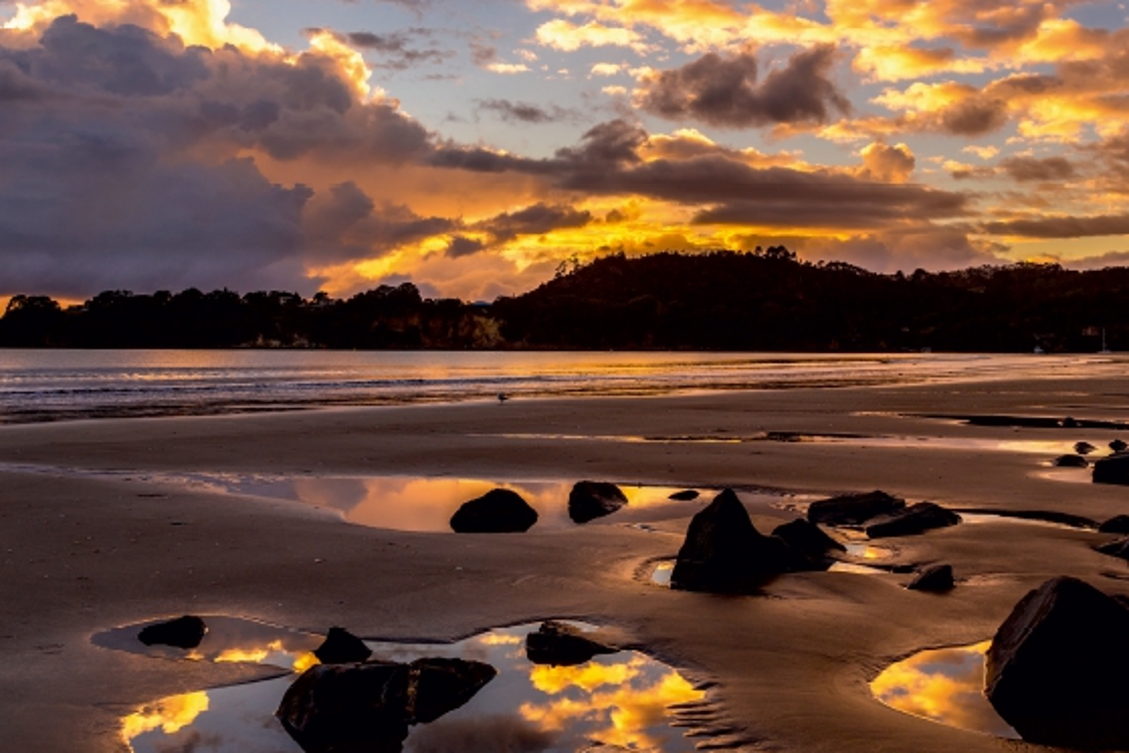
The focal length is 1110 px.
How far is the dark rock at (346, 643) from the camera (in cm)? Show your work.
Endpoints: (313, 651), (372, 651)
Actual size ~ 33.5 cm
Size in pixels = 372 - 313 = 59 px
Distance = focal length * actual size / size in pixels = 1110 * 33.5 / 59 = 630.3 cm
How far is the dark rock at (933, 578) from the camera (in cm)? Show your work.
Endpoints: (907, 583), (954, 583)
Actual size ~ 35.7 cm
Size in pixels = 954 - 907 = 47 px
Distance = focal length * actual size / size in pixels = 1110 * 35.7 / 47 = 843.1 cm
